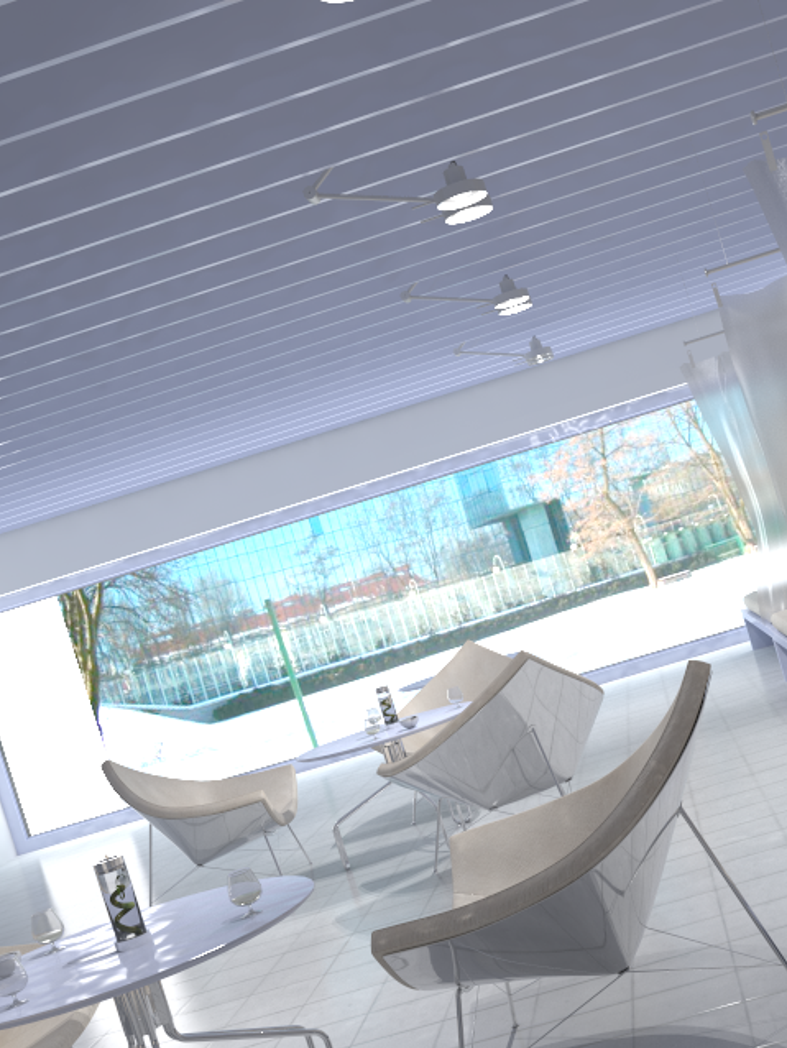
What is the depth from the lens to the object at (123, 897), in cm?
297.3
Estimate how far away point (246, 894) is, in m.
2.889
